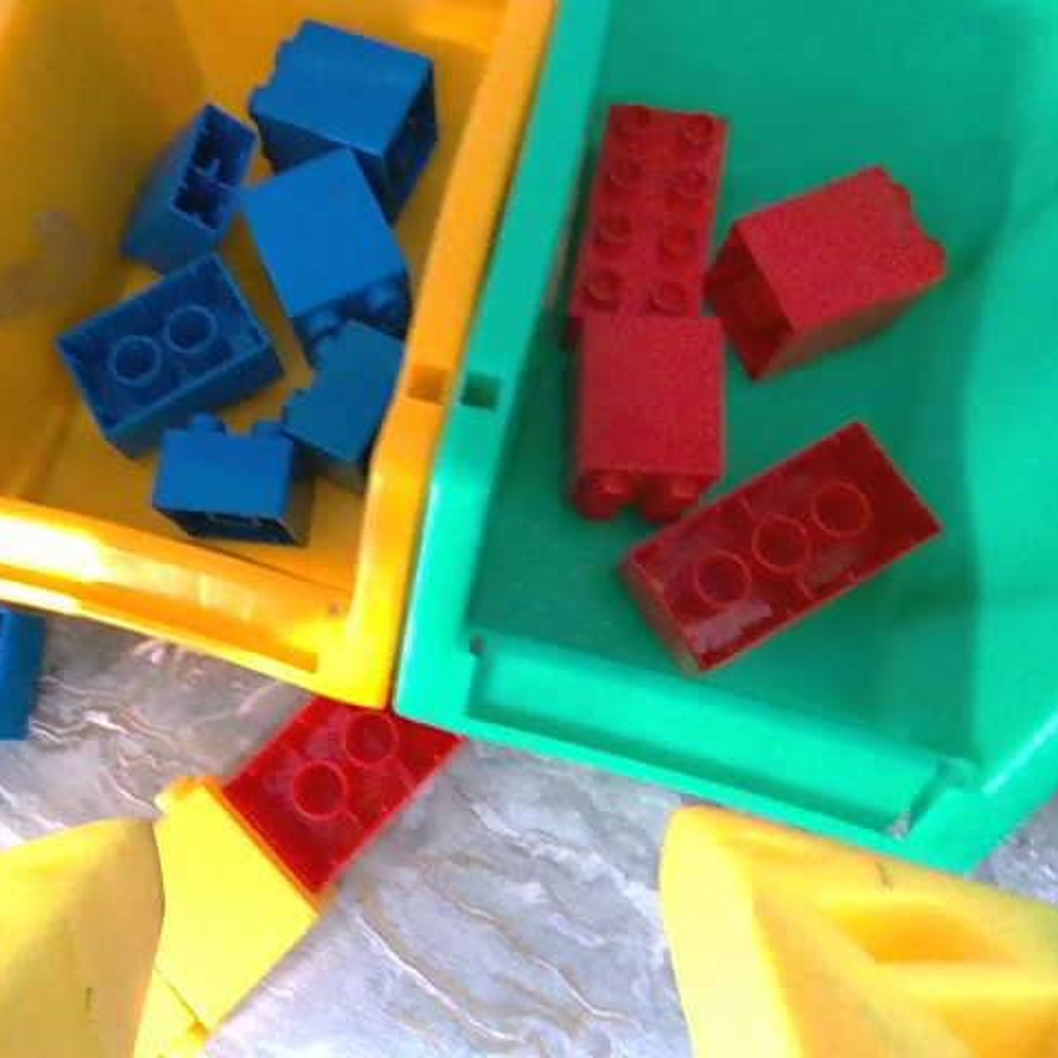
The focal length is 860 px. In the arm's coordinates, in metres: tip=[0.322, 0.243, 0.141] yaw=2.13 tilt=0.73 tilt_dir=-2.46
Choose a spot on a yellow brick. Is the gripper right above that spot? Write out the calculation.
Yellow brick: at (223, 893)
Where the gripper would land: (465, 813)
Offset right in the image ~ -0.049 m
Offset up in the image ~ -0.014 m
Image right, in the arm's axes = (cos(yaw), sin(yaw)) = (cos(2.13), sin(2.13)) = (-0.531, 0.848)
Image up, in the arm's axes = (-sin(yaw), cos(yaw)) = (-0.848, -0.531)
Move = offset right * image right + offset up * image up = -0.049 * (-0.531, 0.848) + (-0.014) * (-0.848, -0.531) = (0.038, -0.034) m
New position = tip + move = (0.322, 0.243) + (0.038, -0.034) = (0.360, 0.209) m
Length of the move = sqrt(0.038**2 + (-0.034)**2) = 0.051 m
Lined up (within 0.02 m)? 0.051 >= 0.02, so no
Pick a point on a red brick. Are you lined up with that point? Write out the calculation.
Red brick: at (342, 783)
Where the gripper would land: (465, 813)
Offset right in the image ~ -0.026 m
Offset up in the image ~ 0.008 m
Image right, in the arm's axes = (cos(yaw), sin(yaw)) = (cos(2.13), sin(2.13)) = (-0.531, 0.848)
Image up, in the arm's axes = (-sin(yaw), cos(yaw)) = (-0.848, -0.531)
Move = offset right * image right + offset up * image up = -0.026 * (-0.531, 0.848) + 0.008 * (-0.848, -0.531) = (0.007, -0.026) m
New position = tip + move = (0.322, 0.243) + (0.007, -0.026) = (0.329, 0.217) m
Length of the move = sqrt(0.007**2 + (-0.026)**2) = 0.027 m
Lined up (within 0.02 m)? 0.027 >= 0.02, so no
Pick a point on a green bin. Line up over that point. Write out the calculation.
Green bin: at (684, 704)
Where the gripper would land: (465, 813)
Offset right in the image ~ 0.046 m
Offset up in the image ~ 0.022 m
Image right, in the arm's axes = (cos(yaw), sin(yaw)) = (cos(2.13), sin(2.13)) = (-0.531, 0.848)
Image up, in the arm's axes = (-sin(yaw), cos(yaw)) = (-0.848, -0.531)
Move = offset right * image right + offset up * image up = 0.046 * (-0.531, 0.848) + 0.022 * (-0.848, -0.531) = (-0.043, 0.027) m
New position = tip + move = (0.322, 0.243) + (-0.043, 0.027) = (0.279, 0.270) m
Length of the move = sqrt((-0.043)**2 + 0.027**2) = 0.051 m
Lined up already (within 0.02 m)? 0.051 >= 0.02, so no
